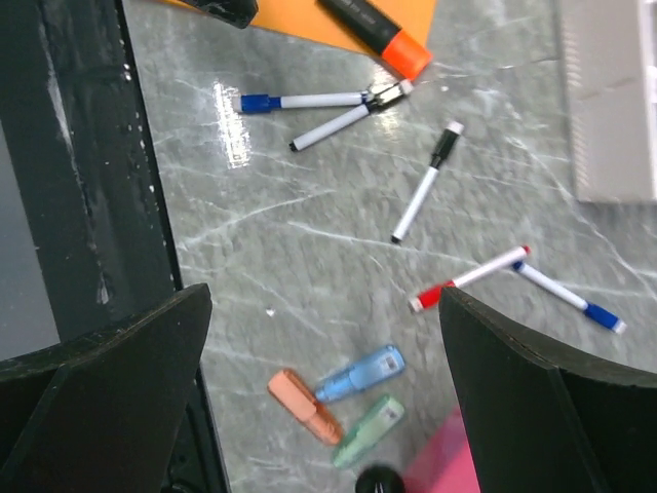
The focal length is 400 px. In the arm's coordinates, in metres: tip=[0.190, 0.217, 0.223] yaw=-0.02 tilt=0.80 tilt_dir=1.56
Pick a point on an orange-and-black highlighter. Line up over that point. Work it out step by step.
Orange-and-black highlighter: pixel (368, 23)
Going straight down, the gripper lands at: (335, 247)
Error right in the image ≈ 0.026 m
Error up in the image ≈ 0.181 m
Image right, in the arm's axes = (cos(yaw), sin(yaw)) = (cos(-0.02), sin(-0.02)) = (1.000, -0.020)
Image up, in the arm's axes = (-sin(yaw), cos(yaw)) = (0.020, 1.000)
Move = error right × image right + error up × image up = 0.026 × (1.000, -0.020) + 0.181 × (0.020, 1.000) = (0.030, 0.180) m
New position = tip + move = (0.190, 0.217) + (0.030, 0.180) = (0.220, 0.397) m
Length of the move = √(0.030² + 0.180²) = 0.182 m
Lined up already (within 0.02 m)? 0.182 ≥ 0.02, so no
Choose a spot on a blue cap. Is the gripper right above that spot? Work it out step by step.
Blue cap: pixel (252, 103)
Going straight down, the gripper lands at: (335, 247)
Error right in the image ≈ -0.068 m
Error up in the image ≈ 0.121 m
Image right, in the arm's axes = (cos(yaw), sin(yaw)) = (cos(-0.02), sin(-0.02)) = (1.000, -0.020)
Image up, in the arm's axes = (-sin(yaw), cos(yaw)) = (0.020, 1.000)
Move = error right × image right + error up × image up = -0.068 × (1.000, -0.020) + 0.121 × (0.020, 1.000) = (-0.066, 0.122) m
New position = tip + move = (0.190, 0.217) + (-0.066, 0.122) = (0.124, 0.339) m
Length of the move = √((-0.066)² + 0.122²) = 0.139 m
Lined up (within 0.02 m)? 0.139 ≥ 0.02, so no
